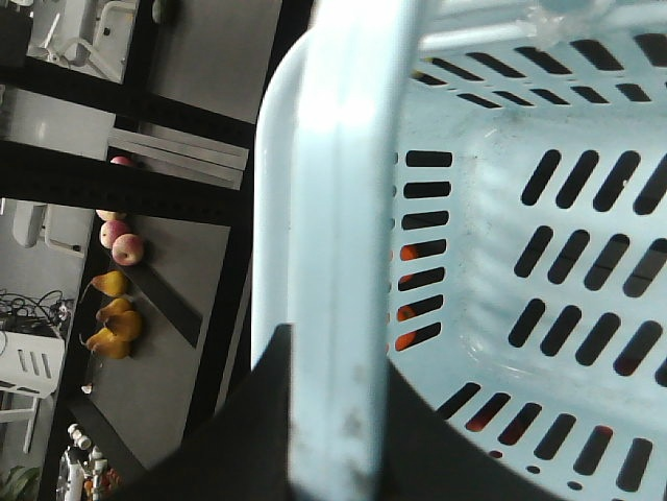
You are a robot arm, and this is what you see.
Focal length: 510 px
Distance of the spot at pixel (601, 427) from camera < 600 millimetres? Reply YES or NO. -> YES.
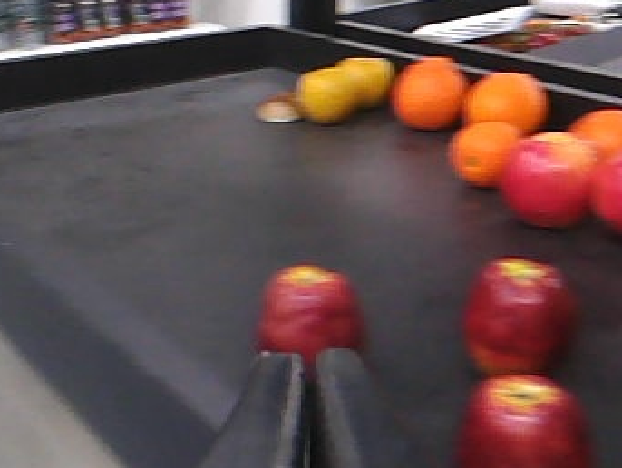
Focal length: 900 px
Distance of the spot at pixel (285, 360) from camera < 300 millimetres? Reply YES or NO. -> YES.
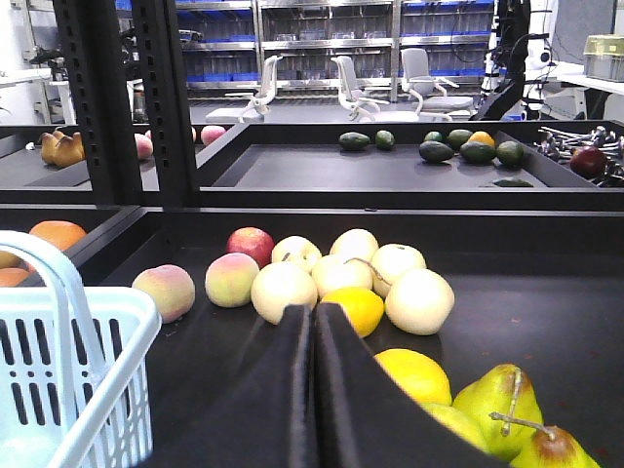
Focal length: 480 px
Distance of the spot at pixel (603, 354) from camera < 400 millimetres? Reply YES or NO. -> NO.
